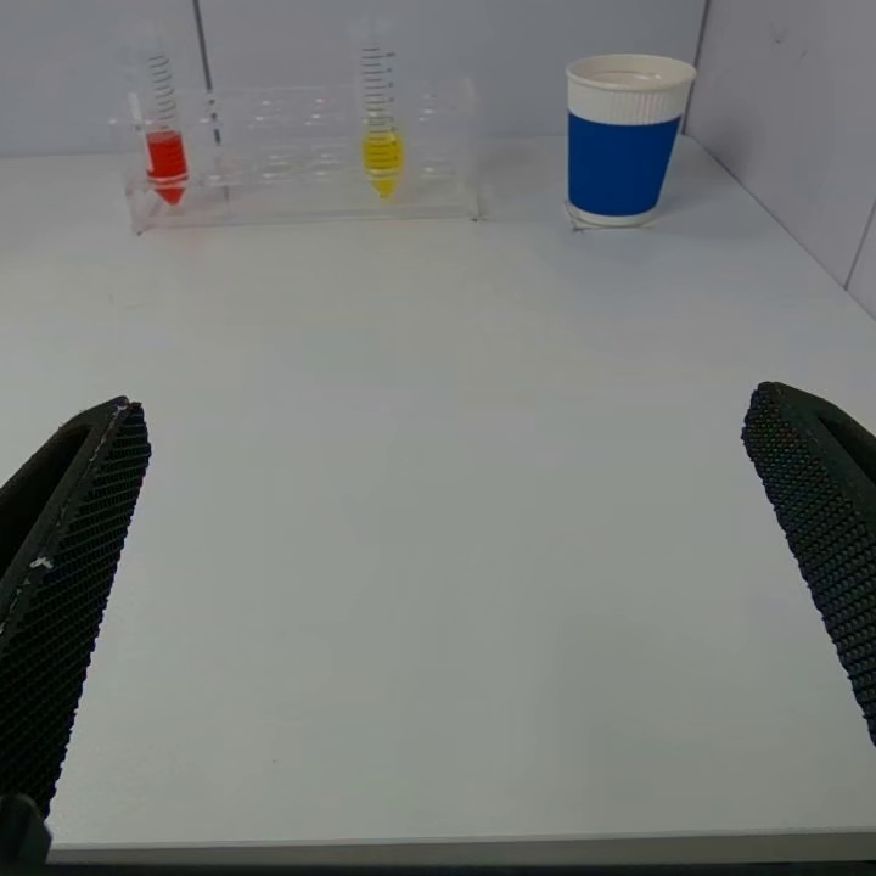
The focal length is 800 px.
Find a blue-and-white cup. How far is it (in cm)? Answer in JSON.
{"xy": [625, 86], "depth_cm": 45.6}
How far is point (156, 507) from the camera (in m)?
0.32
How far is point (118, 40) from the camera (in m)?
0.63
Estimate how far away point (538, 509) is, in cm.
31.3
